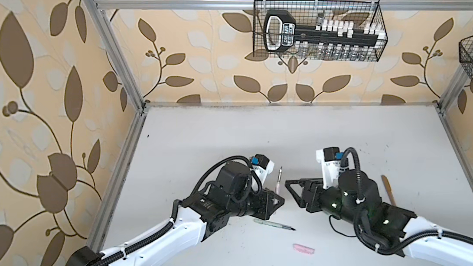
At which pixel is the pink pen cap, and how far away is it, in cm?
(300, 247), 87.6 cm
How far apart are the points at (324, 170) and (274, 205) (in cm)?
17.5
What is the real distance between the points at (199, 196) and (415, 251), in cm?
41.3
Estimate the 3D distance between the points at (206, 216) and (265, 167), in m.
0.215
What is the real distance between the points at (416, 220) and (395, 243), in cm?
6.1
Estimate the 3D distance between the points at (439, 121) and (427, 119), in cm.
4.0
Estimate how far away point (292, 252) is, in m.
0.878
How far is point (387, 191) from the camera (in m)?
0.983
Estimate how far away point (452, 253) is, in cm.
49.9
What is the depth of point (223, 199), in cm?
64.8
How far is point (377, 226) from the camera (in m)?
0.605
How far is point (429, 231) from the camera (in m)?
0.545
